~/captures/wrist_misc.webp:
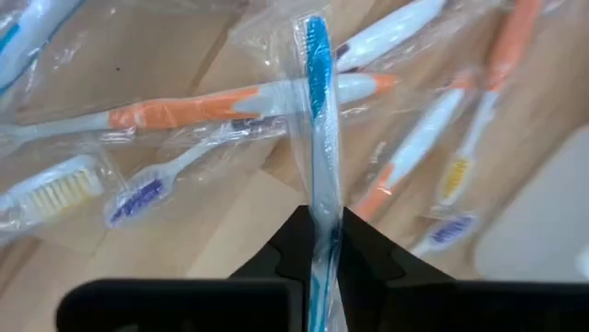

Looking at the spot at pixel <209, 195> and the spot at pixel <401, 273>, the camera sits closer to the spot at pixel <401, 273>.
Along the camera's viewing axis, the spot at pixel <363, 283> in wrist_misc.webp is 7.0 cm out.
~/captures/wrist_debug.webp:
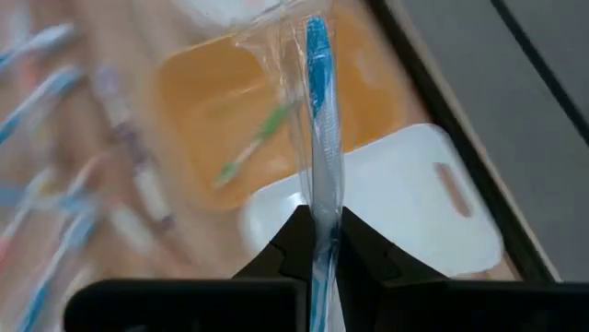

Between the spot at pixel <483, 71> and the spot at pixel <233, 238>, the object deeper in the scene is the spot at pixel <483, 71>.
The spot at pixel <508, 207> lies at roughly 33.7 cm from the camera.
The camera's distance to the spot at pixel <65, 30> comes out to 32.0 cm.
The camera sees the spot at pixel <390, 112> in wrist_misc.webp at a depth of 15.2 cm.
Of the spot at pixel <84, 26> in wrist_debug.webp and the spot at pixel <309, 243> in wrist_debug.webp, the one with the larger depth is the spot at pixel <84, 26> in wrist_debug.webp.
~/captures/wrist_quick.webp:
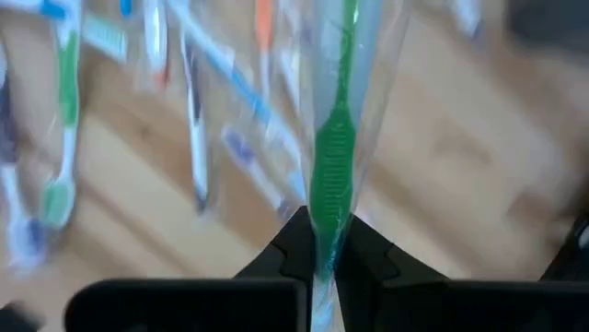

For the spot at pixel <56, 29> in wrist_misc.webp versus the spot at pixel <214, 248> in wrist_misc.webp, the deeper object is the spot at pixel <214, 248> in wrist_misc.webp.
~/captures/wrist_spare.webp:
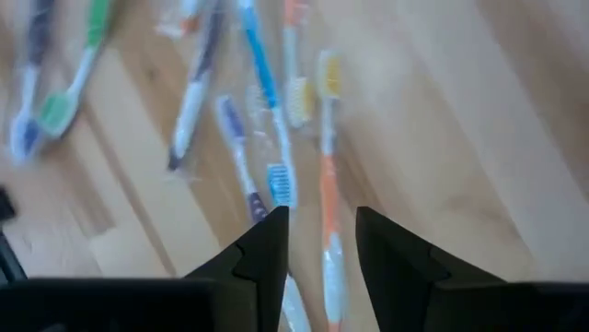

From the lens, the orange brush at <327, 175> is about 19.6 cm away.
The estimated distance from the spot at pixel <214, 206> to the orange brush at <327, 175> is 7.8 cm.
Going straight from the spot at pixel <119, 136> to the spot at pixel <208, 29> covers 9.5 cm.
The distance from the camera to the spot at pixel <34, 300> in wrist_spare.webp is 3.6 cm.
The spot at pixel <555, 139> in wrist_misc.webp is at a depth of 18.6 cm.
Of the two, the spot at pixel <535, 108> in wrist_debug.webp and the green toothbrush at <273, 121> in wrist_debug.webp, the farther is the spot at pixel <535, 108> in wrist_debug.webp.
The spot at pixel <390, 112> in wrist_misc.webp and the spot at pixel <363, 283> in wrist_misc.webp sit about 10.4 cm from each other.
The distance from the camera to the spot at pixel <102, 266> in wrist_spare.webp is 21.1 cm.
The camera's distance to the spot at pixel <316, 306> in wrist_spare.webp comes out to 19.9 cm.
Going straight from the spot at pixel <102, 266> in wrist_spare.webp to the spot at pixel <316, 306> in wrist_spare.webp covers 15.3 cm.
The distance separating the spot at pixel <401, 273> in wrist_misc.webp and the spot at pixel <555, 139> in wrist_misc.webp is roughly 19.4 cm.
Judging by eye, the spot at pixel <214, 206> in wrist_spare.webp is 20.3 cm from the camera.
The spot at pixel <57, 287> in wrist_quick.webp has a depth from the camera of 19.5 cm.
